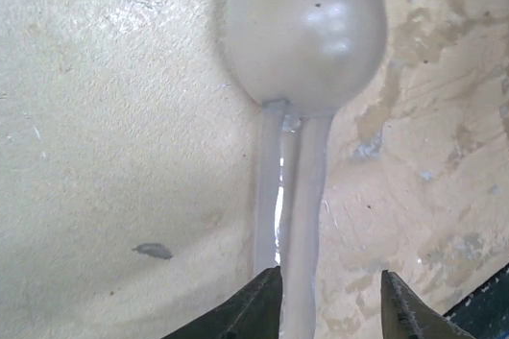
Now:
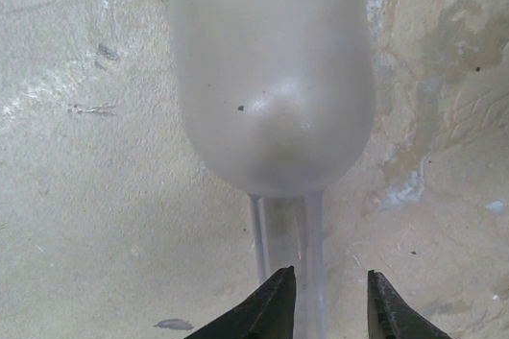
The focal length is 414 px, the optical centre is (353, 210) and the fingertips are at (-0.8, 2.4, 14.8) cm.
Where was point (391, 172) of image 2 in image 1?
[362, 129]
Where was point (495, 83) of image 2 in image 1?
[434, 75]
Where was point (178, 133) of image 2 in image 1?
[210, 46]
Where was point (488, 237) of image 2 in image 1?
[419, 203]
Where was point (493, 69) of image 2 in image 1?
[434, 65]
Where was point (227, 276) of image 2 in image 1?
[218, 201]
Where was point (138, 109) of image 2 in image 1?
[183, 15]
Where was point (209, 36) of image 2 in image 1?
out of view
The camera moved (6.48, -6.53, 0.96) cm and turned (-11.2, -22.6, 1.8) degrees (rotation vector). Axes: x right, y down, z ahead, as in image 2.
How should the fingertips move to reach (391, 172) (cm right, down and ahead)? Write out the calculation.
Same point in image 1: (362, 129)
Lens distortion: small
Without the rotation = (362, 129) rotated by (11.2, 22.6, -1.8) degrees = (538, 24)
Disparity in y = 24 - 172 = -148 px
Pixels from centre = 24 - 210 = -186 px
Depth = (focal length × move down - pixels from centre × move ahead) / disparity = (414 × (-6.53) - (-186) × 0.96) / (-148) = (-2703.42 - (-178.56)) / (-148) = -2524.86 / (-148) = 17.1 cm
Right of the camera = (x - centre x) × depth / focal length = (391 - 353) × 17.1 / 414 = 1.6 cm
Down from the camera = (y - centre y) × depth / focal length = (172 - 210) × 17.1 / 414 = -1.6 cm
From the fingertips = (right, down, depth) - fingertips = (1.6, -1.6, 17.1) - (-0.8, 2.4, 14.8) = (2.4, -4.0, 2.3) cm
Would closing now pinch that exact spot? no
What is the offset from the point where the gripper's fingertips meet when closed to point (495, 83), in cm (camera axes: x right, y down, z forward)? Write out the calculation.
Same point in image 1: (434, 75)
Lens distortion: small
Without the rotation = (434, 75) rotated by (11.2, 22.6, -1.8) degrees = (642, -66)
Disparity in y = -66 - 83 = -149 px
Pixels from centre = -66 - 210 = -276 px
Depth = (focal length × move down - pixels from centre × move ahead) / disparity = (414 × (-6.53) - (-276) × 0.96) / (-149) = (-2703.42 - (-264.96)) / (-149) = -2438.46 / (-149) = 16.4 cm
Right of the camera = (x - centre x) × depth / focal length = (495 - 353) × 16.4 / 414 = 5.6 cm
Down from the camera = (y - centre y) × depth / focal length = (83 - 210) × 16.4 / 414 = -5.0 cm
From the fingertips = (right, down, depth) - fingertips = (5.6, -5.0, 16.4) - (-0.8, 2.4, 14.8) = (6.4, -7.4, 1.6) cm
Would closing now pinch that exact spot? no
